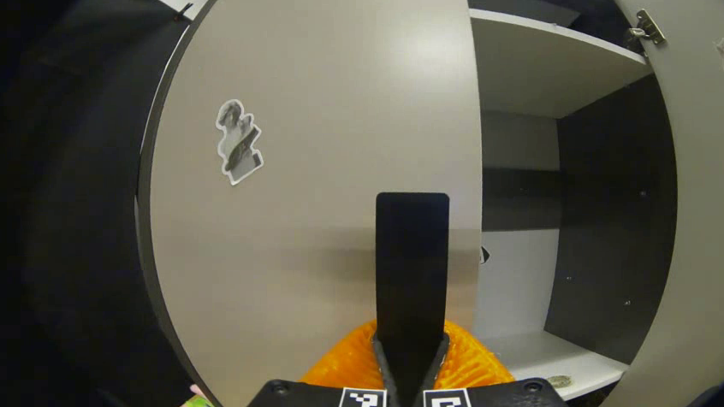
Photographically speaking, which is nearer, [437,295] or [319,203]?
[437,295]

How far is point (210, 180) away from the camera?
0.168 meters

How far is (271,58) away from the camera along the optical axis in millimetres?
165

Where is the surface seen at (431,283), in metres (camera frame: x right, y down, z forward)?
(0.027, 0.037, 0.104)

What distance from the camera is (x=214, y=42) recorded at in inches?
6.89

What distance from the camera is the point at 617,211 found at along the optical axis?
0.769 feet

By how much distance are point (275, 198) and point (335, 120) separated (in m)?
0.064

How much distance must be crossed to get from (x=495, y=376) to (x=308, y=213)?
0.132 m

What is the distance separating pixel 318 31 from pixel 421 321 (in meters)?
0.214

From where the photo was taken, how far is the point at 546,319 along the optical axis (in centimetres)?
39.8

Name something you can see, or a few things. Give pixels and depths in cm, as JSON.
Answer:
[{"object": "dark upright handle", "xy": [412, 263], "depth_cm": 10.6}]

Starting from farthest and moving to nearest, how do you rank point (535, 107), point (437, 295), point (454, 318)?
point (535, 107) → point (454, 318) → point (437, 295)

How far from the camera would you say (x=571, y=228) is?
355mm

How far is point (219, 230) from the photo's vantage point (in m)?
0.167

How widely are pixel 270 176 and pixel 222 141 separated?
1.98 inches

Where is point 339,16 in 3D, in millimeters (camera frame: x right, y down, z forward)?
(-26, -156, 159)

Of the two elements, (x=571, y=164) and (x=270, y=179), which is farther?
(x=571, y=164)

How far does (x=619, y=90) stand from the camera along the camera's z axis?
0.202 m
